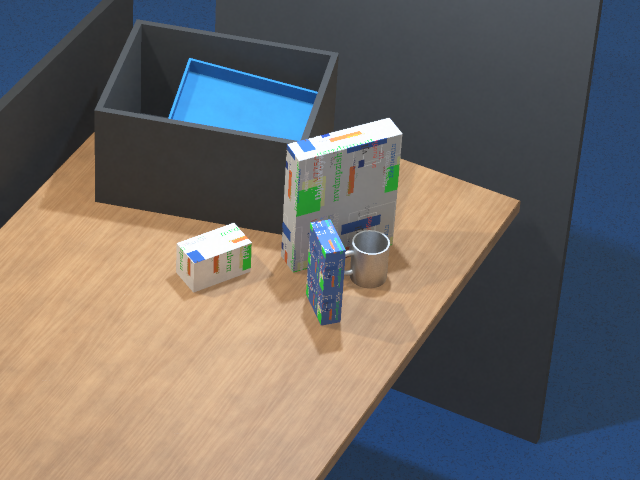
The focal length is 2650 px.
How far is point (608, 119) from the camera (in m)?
6.800
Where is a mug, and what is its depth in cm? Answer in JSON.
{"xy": [369, 259], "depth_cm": 484.0}
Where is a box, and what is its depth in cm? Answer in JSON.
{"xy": [340, 186], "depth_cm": 482.3}
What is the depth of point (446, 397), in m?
5.926
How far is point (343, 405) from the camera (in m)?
4.644
